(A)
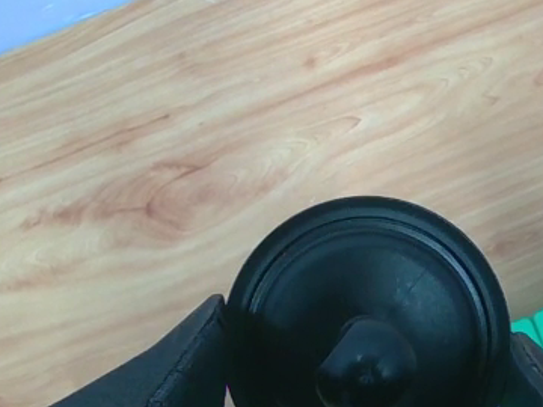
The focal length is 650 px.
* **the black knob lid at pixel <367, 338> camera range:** 113 mm.
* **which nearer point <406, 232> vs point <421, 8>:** Point <406, 232>.
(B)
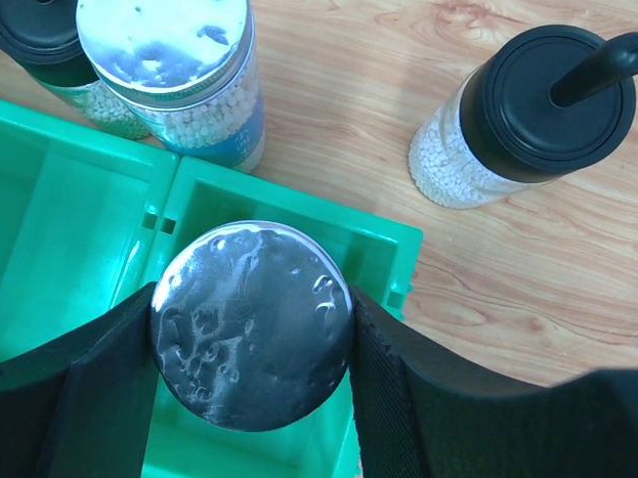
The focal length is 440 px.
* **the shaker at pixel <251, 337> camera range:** 117 mm.
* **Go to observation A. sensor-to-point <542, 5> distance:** 412 mm.
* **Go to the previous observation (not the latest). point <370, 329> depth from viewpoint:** 115 mm.
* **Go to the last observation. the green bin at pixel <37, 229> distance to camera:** 269 mm.
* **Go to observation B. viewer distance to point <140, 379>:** 113 mm.
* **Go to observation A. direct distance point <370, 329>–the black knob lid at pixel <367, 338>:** 2 mm.
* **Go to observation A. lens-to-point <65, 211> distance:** 464 mm.
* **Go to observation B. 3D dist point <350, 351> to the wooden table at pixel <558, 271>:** 225 mm.
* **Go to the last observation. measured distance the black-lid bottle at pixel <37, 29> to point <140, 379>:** 157 mm.
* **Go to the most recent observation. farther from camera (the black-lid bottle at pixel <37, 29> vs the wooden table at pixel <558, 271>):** The wooden table.
